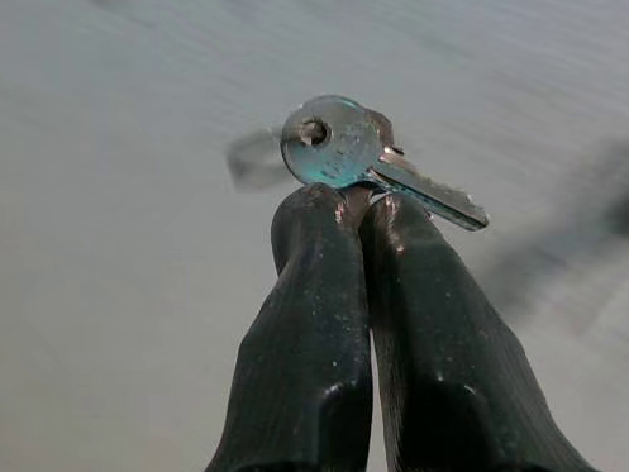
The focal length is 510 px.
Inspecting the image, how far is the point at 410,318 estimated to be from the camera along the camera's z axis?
66 mm

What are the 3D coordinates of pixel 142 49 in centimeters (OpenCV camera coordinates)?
(-8.5, -9.2, 24.9)

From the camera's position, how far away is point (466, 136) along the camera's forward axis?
0.712ft

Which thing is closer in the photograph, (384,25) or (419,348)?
(419,348)

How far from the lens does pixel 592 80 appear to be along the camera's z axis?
0.639ft

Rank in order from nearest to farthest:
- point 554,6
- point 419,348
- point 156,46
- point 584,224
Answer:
point 419,348
point 554,6
point 584,224
point 156,46

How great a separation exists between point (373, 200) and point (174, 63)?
7.20 inches

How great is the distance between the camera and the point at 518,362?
65 millimetres

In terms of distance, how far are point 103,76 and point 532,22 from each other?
20.6 centimetres

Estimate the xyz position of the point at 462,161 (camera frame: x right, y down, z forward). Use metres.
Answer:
(0.065, -0.033, 0.221)

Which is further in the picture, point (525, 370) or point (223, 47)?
point (223, 47)

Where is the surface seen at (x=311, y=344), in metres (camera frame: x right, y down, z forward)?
(0.000, 0.013, 0.061)

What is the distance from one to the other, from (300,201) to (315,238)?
0.060ft

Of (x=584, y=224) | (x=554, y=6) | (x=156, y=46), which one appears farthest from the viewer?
(x=156, y=46)

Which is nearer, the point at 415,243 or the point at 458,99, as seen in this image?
the point at 415,243

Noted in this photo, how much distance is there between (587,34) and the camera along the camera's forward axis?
19.0 centimetres

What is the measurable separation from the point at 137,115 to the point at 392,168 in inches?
7.74

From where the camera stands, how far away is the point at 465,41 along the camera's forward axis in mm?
204

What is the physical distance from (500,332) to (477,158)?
0.544 ft

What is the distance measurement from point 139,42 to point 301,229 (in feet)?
0.677

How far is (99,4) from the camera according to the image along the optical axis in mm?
247

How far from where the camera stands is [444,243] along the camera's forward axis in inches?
3.21

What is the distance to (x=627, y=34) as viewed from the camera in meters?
0.186
